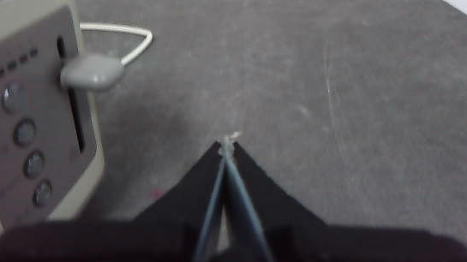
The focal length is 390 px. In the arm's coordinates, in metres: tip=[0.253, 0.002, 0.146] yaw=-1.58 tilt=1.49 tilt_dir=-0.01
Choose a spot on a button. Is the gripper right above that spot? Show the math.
Button: at (24, 131)
Going straight down, the gripper lands: below the picture
Offset right in the picture ~ -0.100 m
Offset up in the picture ~ 0.049 m
Picture right, in the arm's axes = (cos(yaw), sin(yaw)) = (cos(-1.58), sin(-1.58)) = (-0.009, -1.000)
Picture up, in the arm's axes = (-sin(yaw), cos(yaw)) = (1.000, -0.009)
Move = offset right * picture right + offset up * picture up = -0.100 * (-0.009, -1.000) + 0.049 * (1.000, -0.009) = (0.050, 0.100) m
Target = tip + move = (0.253, 0.002) + (0.050, 0.100) = (0.303, 0.102) m
Length of the move = sqrt(0.050**2 + 0.100**2) = 0.112 m
Lined up (within 0.02 m)? 0.112 >= 0.02, so no
